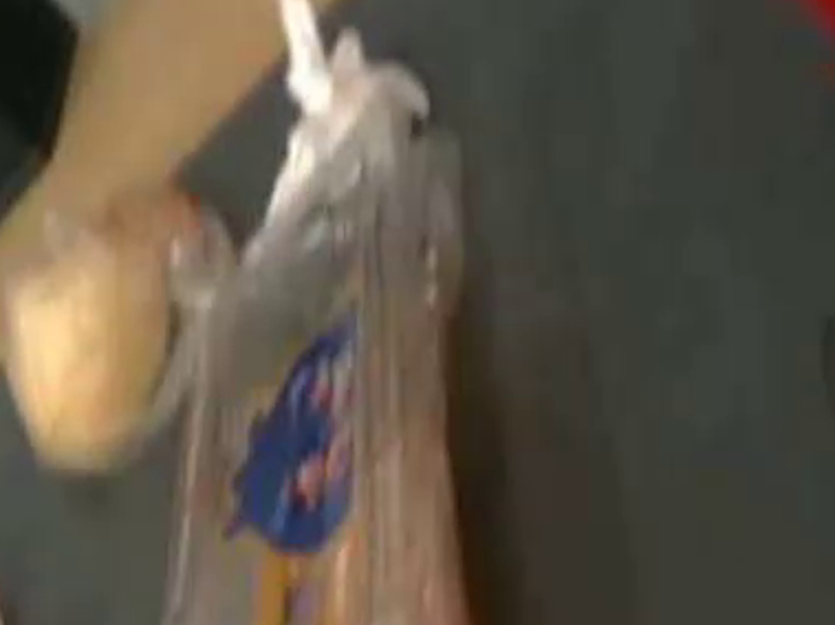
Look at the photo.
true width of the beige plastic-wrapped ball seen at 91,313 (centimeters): 6.7
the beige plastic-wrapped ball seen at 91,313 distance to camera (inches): 16.4
